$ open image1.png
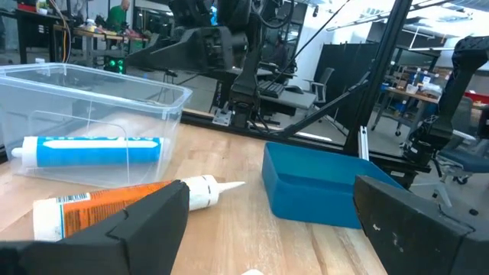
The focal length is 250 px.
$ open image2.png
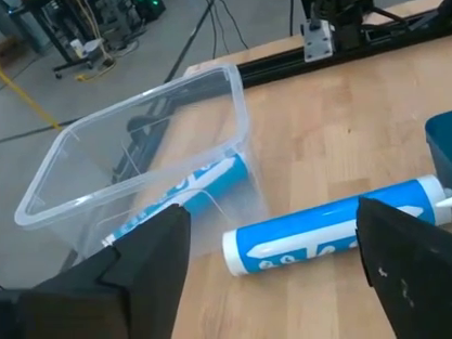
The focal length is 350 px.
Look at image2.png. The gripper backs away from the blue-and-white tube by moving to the left.
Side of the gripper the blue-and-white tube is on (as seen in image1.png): left
